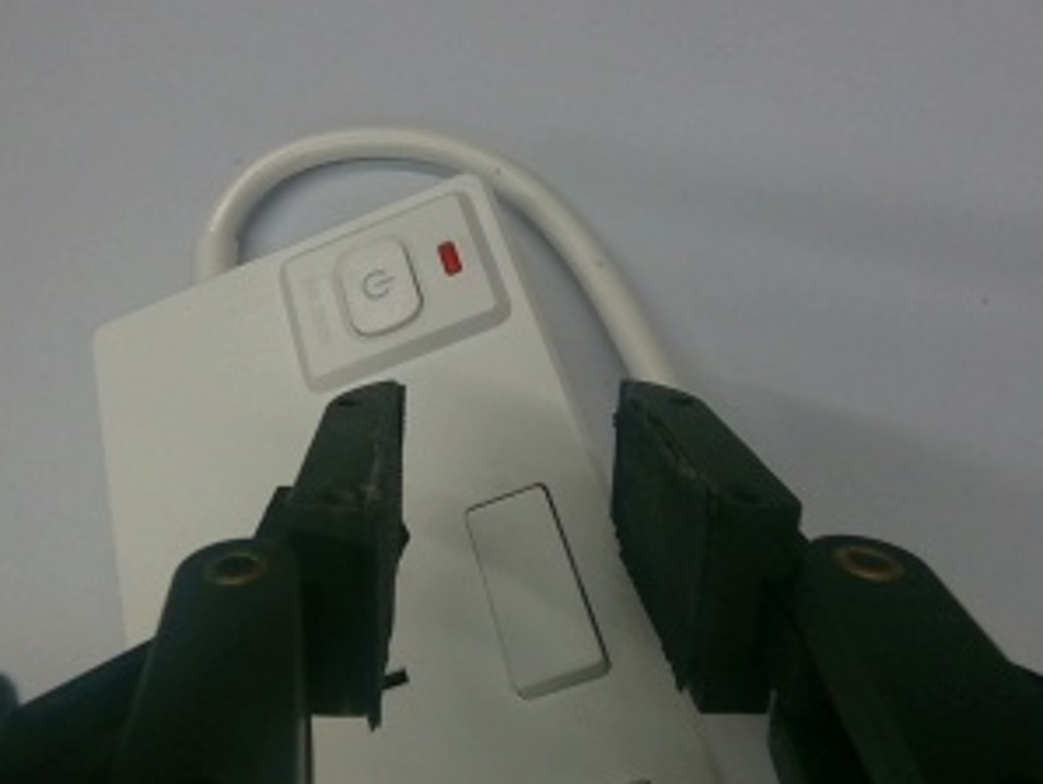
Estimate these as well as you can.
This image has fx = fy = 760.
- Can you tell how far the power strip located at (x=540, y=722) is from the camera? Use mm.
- 107 millimetres
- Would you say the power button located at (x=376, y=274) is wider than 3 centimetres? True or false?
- False
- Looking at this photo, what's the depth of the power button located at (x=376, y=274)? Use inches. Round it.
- 5 inches
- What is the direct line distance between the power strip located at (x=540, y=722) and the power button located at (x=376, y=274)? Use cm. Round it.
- 8 centimetres
